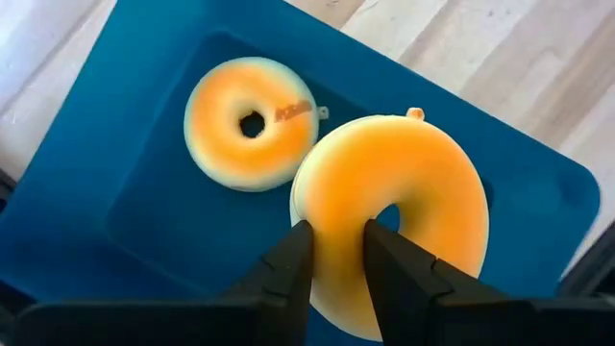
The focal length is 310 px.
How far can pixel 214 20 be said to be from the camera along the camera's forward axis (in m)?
0.211

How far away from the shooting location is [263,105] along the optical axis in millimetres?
187

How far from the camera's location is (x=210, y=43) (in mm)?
215

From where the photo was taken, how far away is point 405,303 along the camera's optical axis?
70 millimetres

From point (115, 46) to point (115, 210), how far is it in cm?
11.4

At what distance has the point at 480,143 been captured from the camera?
18.5 centimetres

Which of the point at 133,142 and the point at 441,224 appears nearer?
the point at 441,224

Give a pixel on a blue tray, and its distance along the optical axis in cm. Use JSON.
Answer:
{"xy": [116, 192], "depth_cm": 21.8}

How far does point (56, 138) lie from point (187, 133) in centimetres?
6.4

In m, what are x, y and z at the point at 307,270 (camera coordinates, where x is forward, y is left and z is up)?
(0.081, 0.001, -0.025)

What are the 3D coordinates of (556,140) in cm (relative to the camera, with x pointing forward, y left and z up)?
(22.1, -17.7, 2.5)

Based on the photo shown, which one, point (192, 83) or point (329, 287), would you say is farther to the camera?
point (192, 83)

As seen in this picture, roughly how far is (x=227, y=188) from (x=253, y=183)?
0.127ft

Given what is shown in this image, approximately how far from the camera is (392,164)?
10.5 centimetres

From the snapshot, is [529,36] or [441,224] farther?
[529,36]

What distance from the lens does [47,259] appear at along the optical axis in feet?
0.558

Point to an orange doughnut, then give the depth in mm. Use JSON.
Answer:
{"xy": [404, 211], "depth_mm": 118}

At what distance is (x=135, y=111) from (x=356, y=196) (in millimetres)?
169

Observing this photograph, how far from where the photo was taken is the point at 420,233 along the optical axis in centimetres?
11.5
